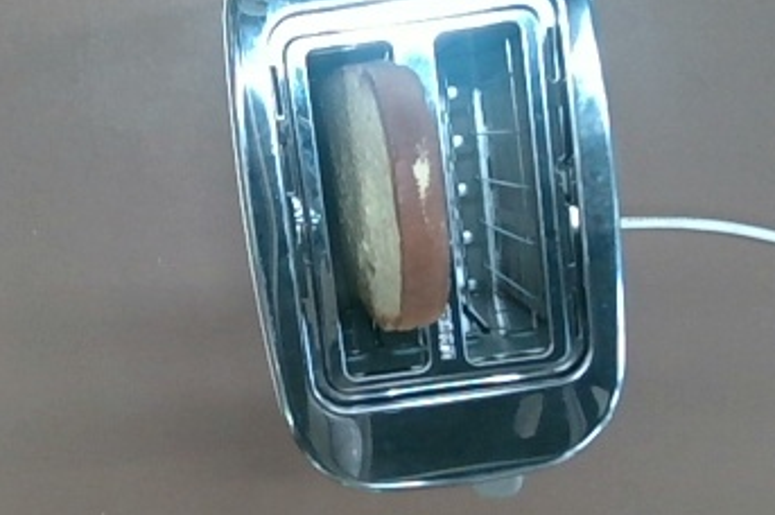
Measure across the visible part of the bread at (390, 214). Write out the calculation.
Physical span ≈ 10.0 cm
Edge pixels: (373, 65), (403, 329)
Span in the image = √((403 - 373)² + (329 - 65)²) = 266 px
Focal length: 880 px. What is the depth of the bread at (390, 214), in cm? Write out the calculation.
Depth = focal length × physical span / span in the image = 880 × 10.0 / 266 = 33.1 cm
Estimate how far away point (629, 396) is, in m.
0.56
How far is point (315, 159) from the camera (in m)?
0.36
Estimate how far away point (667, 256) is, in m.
0.55
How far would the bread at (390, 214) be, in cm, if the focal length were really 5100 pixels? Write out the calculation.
Depth = focal length × physical span / span in the image = 5100 × 10.0 / 266 = 191.7 cm
